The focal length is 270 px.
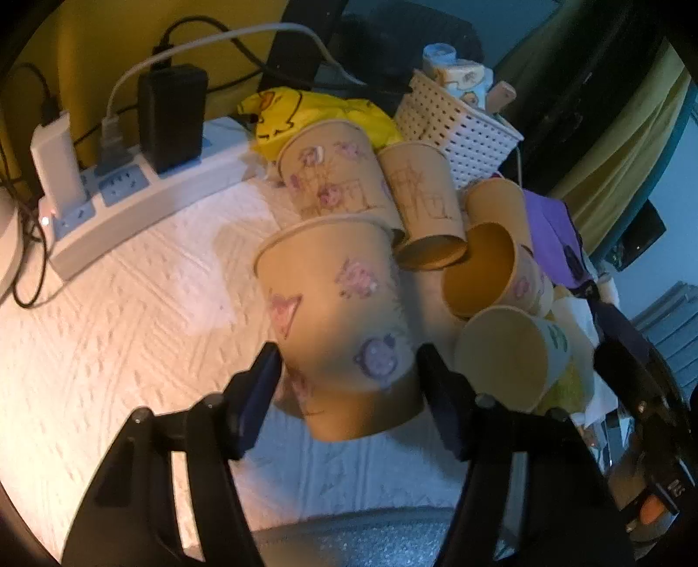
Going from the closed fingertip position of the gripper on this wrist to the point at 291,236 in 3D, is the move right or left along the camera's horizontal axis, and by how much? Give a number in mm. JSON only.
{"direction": "left", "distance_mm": 22}

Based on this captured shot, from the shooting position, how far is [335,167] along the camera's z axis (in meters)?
0.143

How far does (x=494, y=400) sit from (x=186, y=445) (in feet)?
0.309

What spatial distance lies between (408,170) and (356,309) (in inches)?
4.87

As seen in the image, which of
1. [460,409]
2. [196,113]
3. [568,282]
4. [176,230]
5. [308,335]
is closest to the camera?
[460,409]

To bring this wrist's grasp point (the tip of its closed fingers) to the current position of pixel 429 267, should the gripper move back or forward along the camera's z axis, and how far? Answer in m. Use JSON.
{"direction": "forward", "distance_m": 0.071}

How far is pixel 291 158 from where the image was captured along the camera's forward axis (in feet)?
0.504

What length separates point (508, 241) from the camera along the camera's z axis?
154 mm

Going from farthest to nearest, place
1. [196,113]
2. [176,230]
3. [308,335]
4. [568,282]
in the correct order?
[568,282], [176,230], [196,113], [308,335]

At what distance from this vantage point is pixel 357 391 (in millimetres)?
91

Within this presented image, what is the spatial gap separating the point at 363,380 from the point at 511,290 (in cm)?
11.2

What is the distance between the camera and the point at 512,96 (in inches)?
6.64

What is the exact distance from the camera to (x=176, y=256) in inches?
5.50

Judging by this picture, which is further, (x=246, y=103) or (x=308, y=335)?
(x=246, y=103)

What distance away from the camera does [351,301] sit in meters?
0.097

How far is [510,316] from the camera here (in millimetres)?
133

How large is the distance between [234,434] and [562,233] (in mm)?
444

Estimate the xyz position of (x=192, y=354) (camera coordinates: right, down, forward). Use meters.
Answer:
(-0.079, 0.037, 0.116)

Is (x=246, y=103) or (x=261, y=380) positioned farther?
(x=246, y=103)

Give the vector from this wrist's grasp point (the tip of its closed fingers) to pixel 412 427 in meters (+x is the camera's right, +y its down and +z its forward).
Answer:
(0.039, 0.051, 0.008)

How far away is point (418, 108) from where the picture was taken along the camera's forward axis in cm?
20.4

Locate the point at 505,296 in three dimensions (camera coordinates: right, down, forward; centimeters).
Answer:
(9.7, 0.8, 14.3)

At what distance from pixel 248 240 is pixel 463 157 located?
0.640 ft

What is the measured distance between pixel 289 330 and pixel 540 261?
0.314m

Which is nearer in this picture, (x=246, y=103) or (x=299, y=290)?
(x=299, y=290)

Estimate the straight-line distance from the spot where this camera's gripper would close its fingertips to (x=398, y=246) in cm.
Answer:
7.8

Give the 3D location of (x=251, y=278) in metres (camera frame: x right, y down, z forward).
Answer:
(-0.057, -0.003, 0.152)
